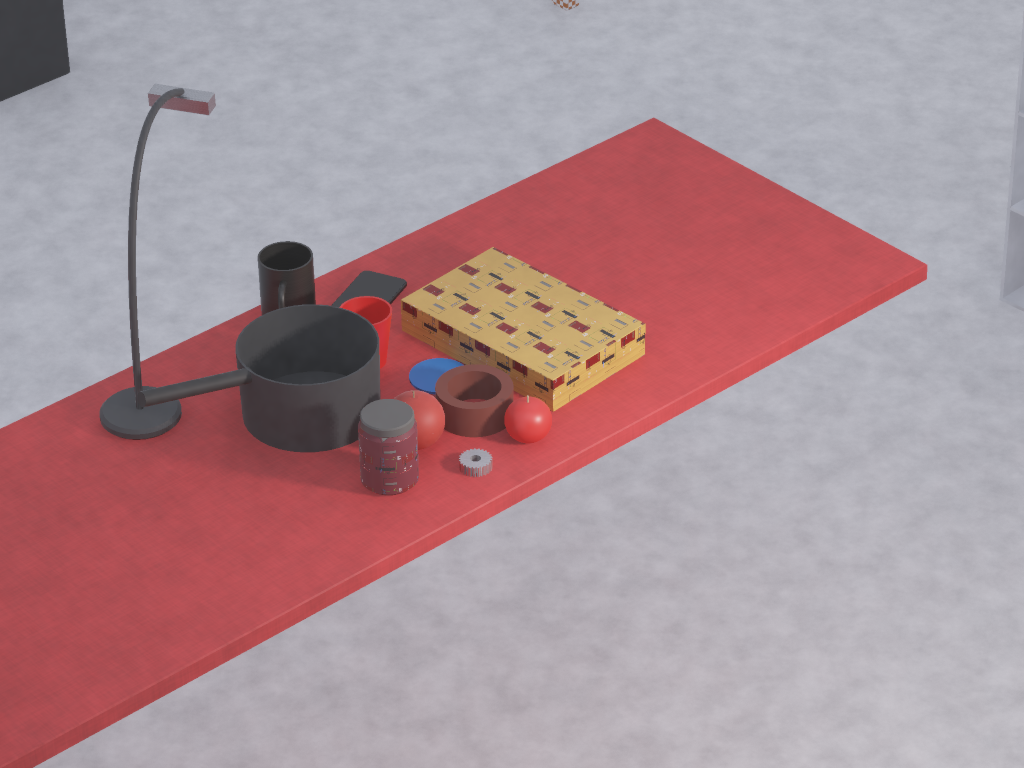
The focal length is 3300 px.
### Depth comparison between the box located at (524,327) and the spot at (833,599): which is farther?
Options: the box located at (524,327) | the spot at (833,599)
the spot at (833,599)

### At what distance from the camera does the jar located at (388,447) appear?
Options: 4.42 m | 7.32 m
4.42 m

### At what distance from the camera does the spot at (126,437) appear?
Options: 13.70 m | 9.51 m | 6.60 m | 4.58 m
4.58 m

### Distance between the box located at (524,327) and the gear located at (475,462) please
Options: 0.57 m | 0.28 m
0.28 m

### For this image, determine the depth of the gear located at (475,462).
Options: 2.18 m | 4.50 m | 1.52 m | 3.13 m
4.50 m

### In three-dimensional space, how far apart are the jar located at (388,447) and the spot at (489,329)?
Options: 0.35 m | 0.63 m
0.35 m

### Looking at this photo, is the spot at (131,255) or the spot at (448,208) farther from where the picture was taken?
Options: the spot at (131,255) | the spot at (448,208)
the spot at (448,208)

